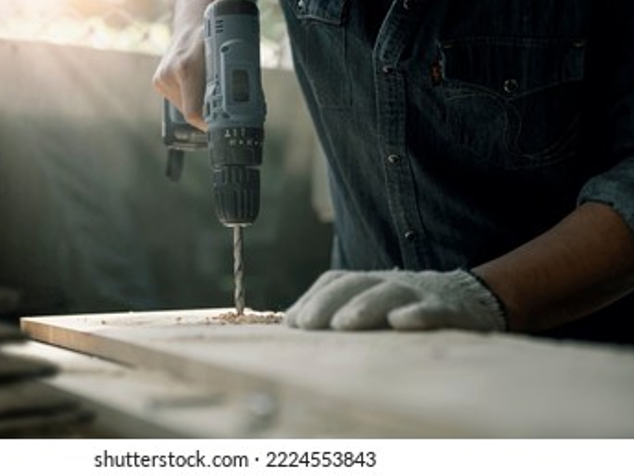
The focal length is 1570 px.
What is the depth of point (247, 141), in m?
1.407
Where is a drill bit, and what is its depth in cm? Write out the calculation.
Location: (238, 270)
Opposite edges: (238, 226), (238, 314)
Apparent size = 314 - 226 = 88 px
Physical size ≈ 8.2 cm
Depth = focal length × physical size / apparent size = 1570 × 8.2 / 88 = 146.3 cm
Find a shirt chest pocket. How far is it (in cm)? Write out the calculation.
Location: (513, 98)
Opposite edges: (435, 80), (579, 115)
Apparent size = √((579 - 435)² + (115 - 80)²) = 148 px
Physical size ≈ 13.6 cm
Depth = focal length × physical size / apparent size = 1570 × 13.6 / 148 = 144.3 cm
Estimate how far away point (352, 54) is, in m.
1.518
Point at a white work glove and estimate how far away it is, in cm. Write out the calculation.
Location: (397, 301)
Opposite edges: (286, 310), (502, 305)
Apparent size = √((502 - 286)² + (310 - 305)²) = 216 px
Physical size ≈ 15.4 cm
Depth = focal length × physical size / apparent size = 1570 × 15.4 / 216 = 111.9 cm
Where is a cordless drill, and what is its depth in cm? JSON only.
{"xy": [229, 119], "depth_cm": 140.4}
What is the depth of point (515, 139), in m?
1.441
